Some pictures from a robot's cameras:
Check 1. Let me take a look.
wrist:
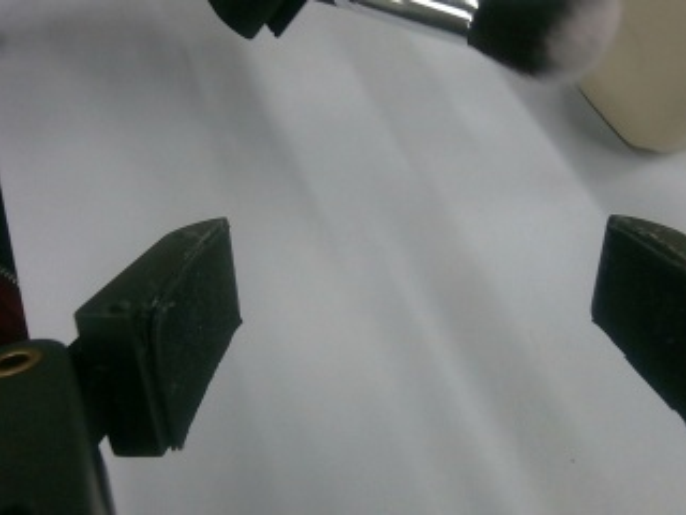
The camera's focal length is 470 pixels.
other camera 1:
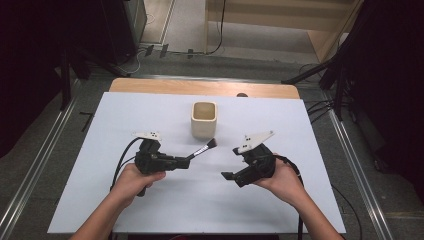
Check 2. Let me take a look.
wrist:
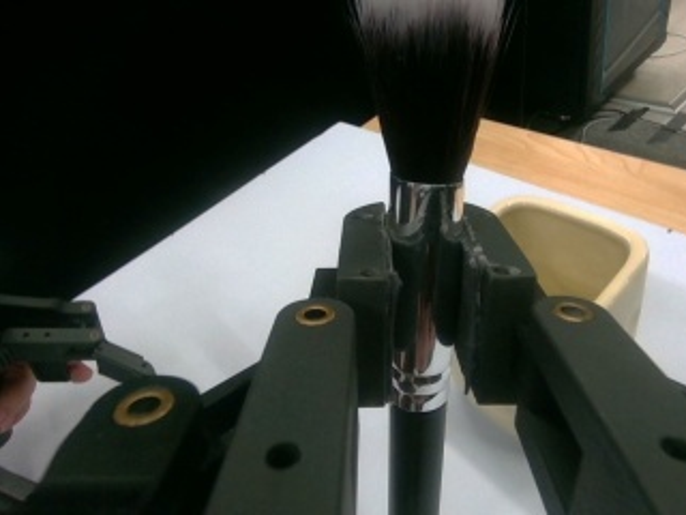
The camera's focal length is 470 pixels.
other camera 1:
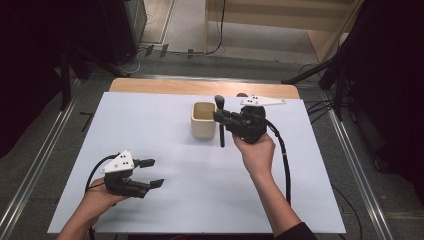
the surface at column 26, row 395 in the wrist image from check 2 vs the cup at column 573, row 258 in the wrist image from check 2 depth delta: 6 cm
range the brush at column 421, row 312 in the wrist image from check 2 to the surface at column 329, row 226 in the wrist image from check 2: 36 cm
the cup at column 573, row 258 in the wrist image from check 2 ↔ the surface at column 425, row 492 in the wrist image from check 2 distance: 17 cm
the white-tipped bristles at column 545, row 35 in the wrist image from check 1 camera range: 11 cm
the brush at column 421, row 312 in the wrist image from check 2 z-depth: 10 cm
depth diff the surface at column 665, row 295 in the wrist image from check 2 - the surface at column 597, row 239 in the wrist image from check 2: 7 cm
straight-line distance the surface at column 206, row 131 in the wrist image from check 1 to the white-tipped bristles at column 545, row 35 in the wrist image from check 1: 19 cm
